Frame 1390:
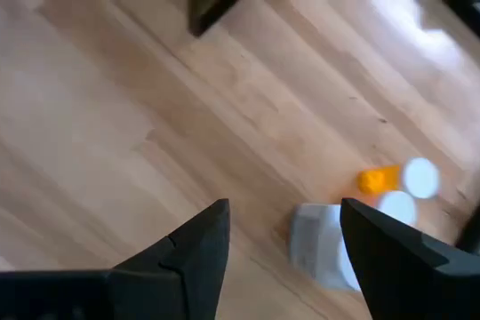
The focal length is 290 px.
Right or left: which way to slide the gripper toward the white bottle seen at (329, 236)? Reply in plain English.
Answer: Hmm, right.
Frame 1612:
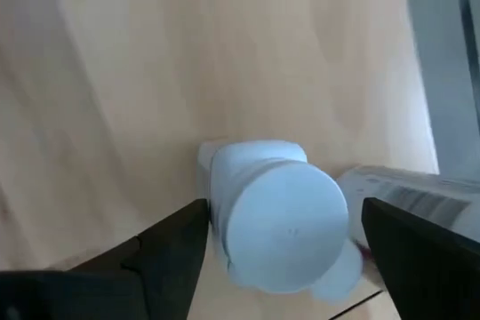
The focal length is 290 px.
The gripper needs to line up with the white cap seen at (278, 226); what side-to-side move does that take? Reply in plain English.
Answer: It comes to 0.6 centimetres left.
